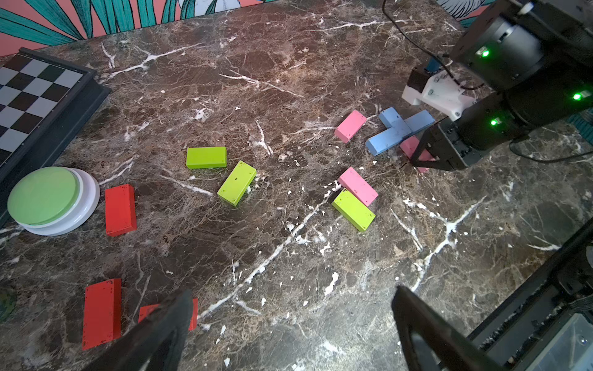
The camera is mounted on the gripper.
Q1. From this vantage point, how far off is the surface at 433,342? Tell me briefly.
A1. The depth of the surface at 433,342 is 70 millimetres.

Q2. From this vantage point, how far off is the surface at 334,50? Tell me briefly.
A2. The depth of the surface at 334,50 is 468 millimetres.

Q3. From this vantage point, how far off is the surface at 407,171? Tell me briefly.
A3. The depth of the surface at 407,171 is 368 millimetres.

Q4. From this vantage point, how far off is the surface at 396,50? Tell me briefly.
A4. The depth of the surface at 396,50 is 492 millimetres.

